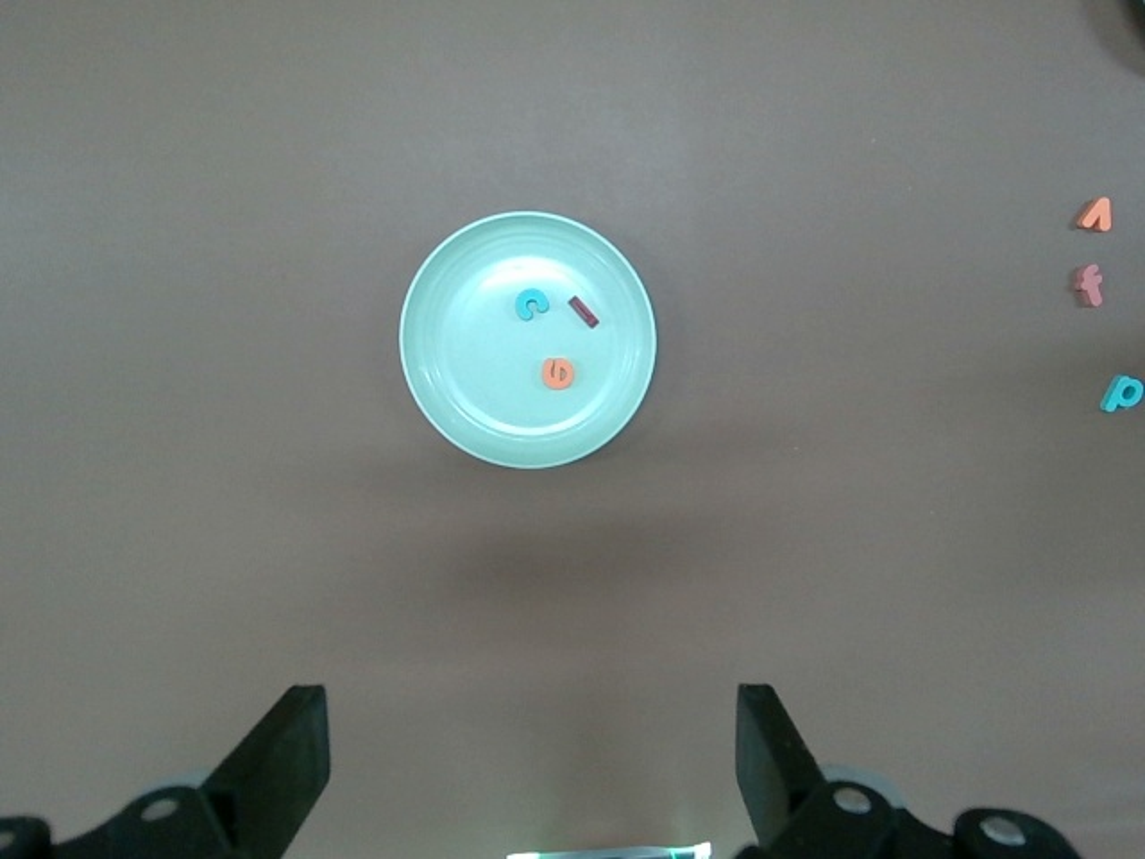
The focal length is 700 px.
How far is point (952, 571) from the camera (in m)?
0.606
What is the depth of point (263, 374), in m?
0.560
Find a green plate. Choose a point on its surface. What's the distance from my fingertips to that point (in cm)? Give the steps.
Where the fingertips would meet: at (534, 699), depth ≈ 16.4 cm
Green plate: at (449, 376), depth ≈ 55.3 cm
Ahead = object depth − fingertip depth = 55.3 − 16.4 = 38.9 cm
Right of the fingertips ≈ -9.2 cm
Down from the fingertips ≈ -11.1 cm
Total distance = √(ahead² + right² + down²) = √(38.9² + (-9.2)² + (-11.1)²) = 41.5 cm
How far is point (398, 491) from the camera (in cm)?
58.2
